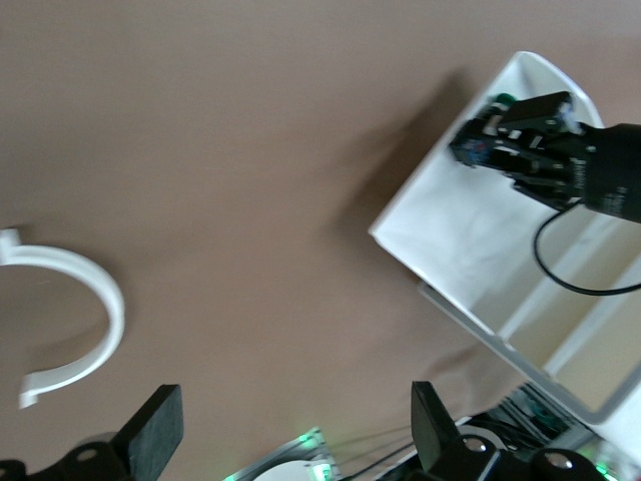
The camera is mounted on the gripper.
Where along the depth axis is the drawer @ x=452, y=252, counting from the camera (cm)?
Approximately 48.7 centimetres
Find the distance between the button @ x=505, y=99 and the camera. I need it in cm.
Approximately 40.6 centimetres
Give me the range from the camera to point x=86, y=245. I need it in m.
Approximately 0.383 metres
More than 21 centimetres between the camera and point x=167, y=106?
Yes
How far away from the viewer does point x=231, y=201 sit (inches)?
Approximately 16.8 inches
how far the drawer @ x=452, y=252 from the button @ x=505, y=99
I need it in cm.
Approximately 18.4 centimetres
